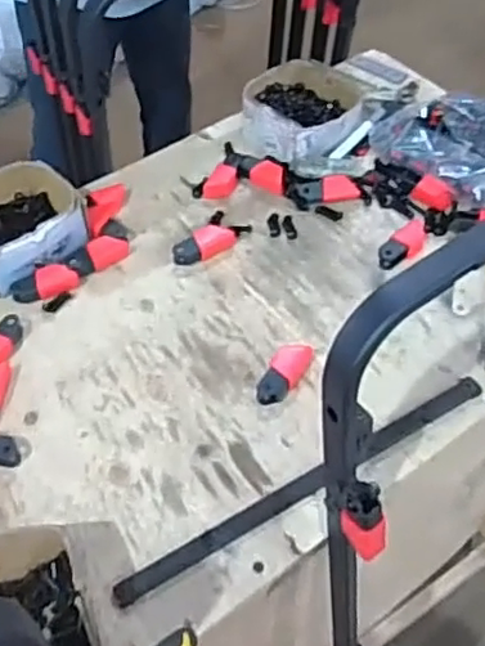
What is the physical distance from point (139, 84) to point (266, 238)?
903mm

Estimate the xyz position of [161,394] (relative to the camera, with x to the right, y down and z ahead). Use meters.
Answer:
(-0.099, 0.081, 0.933)

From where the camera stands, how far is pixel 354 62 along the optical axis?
4.546ft

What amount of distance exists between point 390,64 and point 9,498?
0.982m

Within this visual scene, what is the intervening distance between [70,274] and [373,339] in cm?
53.9

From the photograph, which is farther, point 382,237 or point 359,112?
point 359,112

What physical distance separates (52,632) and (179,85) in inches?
55.77

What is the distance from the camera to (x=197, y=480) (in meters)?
0.868

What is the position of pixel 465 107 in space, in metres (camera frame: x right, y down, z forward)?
(0.358, -0.350, 1.216)

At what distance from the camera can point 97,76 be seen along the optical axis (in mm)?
1031

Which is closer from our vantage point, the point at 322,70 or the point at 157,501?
the point at 157,501

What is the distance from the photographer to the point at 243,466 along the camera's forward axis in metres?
0.877

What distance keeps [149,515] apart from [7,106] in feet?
7.140

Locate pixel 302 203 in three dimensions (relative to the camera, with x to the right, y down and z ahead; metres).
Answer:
(0.089, -0.180, 1.127)

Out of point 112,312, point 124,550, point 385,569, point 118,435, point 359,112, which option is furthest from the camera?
point 385,569

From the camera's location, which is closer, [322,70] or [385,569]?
[322,70]

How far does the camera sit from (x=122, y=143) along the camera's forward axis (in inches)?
79.89

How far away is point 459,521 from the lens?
138.8 cm

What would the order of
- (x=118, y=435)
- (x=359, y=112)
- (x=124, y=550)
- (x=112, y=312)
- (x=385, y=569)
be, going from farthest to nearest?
(x=385, y=569)
(x=359, y=112)
(x=112, y=312)
(x=118, y=435)
(x=124, y=550)

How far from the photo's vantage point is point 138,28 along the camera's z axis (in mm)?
1710

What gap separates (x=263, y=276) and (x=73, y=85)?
409mm

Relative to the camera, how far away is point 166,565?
2.650 ft

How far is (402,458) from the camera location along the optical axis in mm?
884
